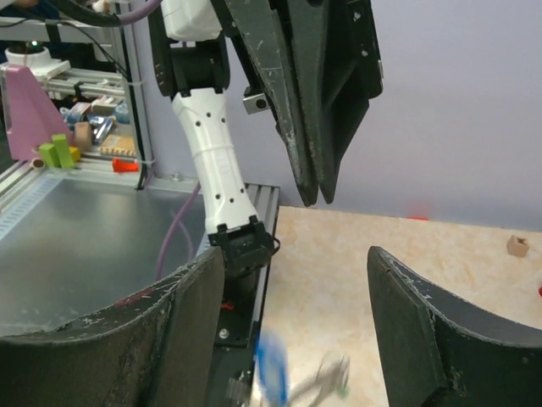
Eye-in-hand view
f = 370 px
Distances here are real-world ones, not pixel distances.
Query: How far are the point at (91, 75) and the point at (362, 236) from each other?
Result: A string stretched from the point at (91, 75) to the point at (362, 236) would measure 105.7 cm.
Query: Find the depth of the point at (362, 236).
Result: From where the picture was taken, the point at (362, 236) is about 73.1 cm away.
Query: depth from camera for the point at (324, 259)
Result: The depth of the point at (324, 259) is 67.6 cm.
